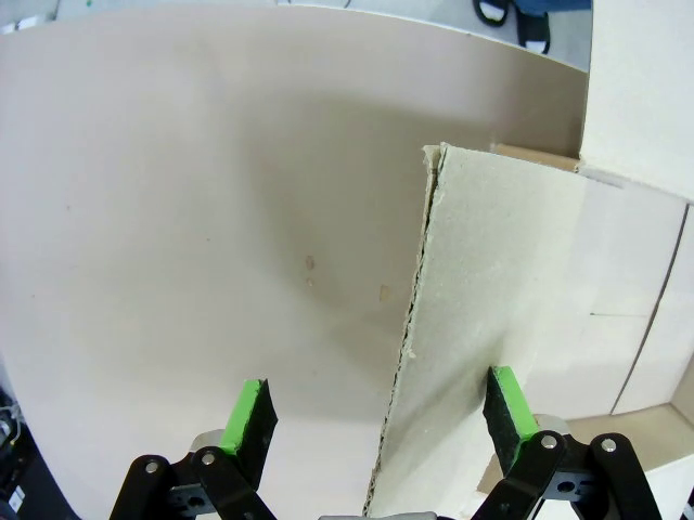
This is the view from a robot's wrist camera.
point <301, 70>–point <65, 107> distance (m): 0.177
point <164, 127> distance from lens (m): 0.232
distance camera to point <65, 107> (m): 0.218
